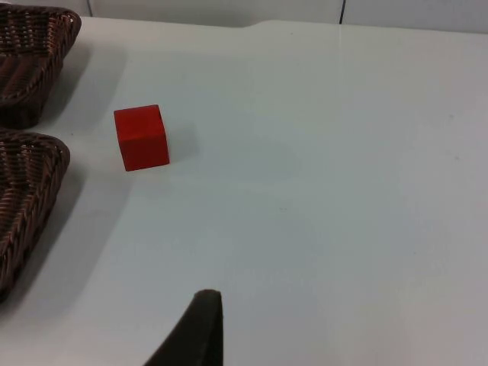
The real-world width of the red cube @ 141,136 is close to 1.9 inches.
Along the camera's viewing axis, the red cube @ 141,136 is 19.2 inches out.
